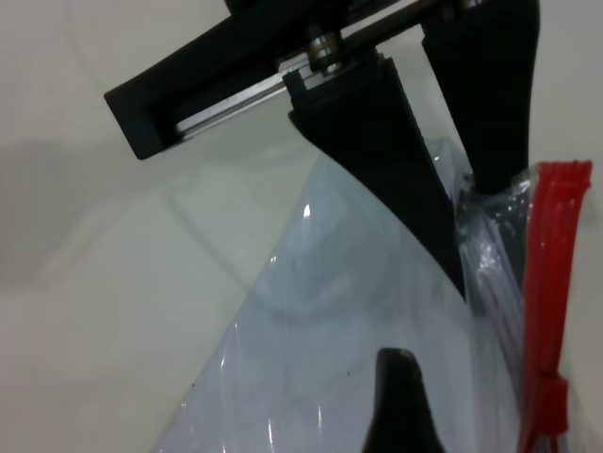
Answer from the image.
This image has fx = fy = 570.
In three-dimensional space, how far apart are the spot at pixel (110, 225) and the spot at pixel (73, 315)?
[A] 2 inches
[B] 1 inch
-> A
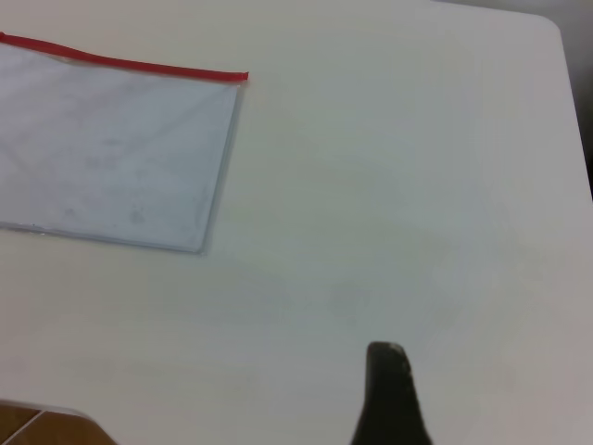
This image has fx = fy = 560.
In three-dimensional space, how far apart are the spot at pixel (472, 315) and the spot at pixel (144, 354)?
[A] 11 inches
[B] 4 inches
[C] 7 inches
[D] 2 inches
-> A
